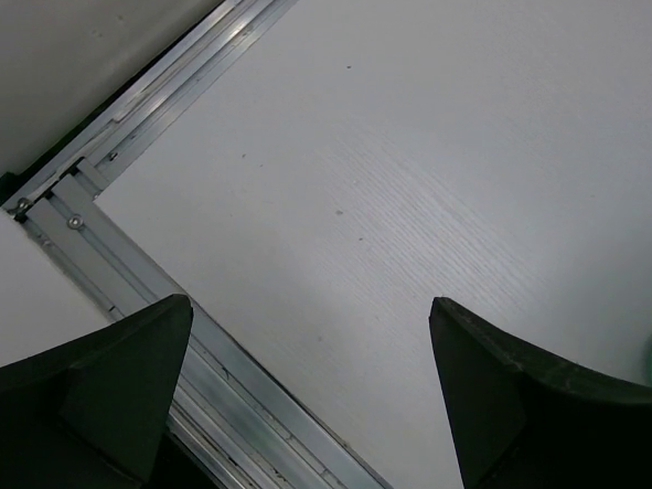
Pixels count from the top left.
Input: How far off is the spot at pixel 129,183 from whoever took this picture in centimeters? Digits only.
Output: 35.9
Input: Could you work out the distance between the spot at pixel 436,386 and the spot at pixel 284,50 in centimeters? Digits only.
Output: 31.2
Input: Can you measure the spot at pixel 413,86 to the spot at pixel 166,172 in centimeters? Digits only.
Output: 22.3
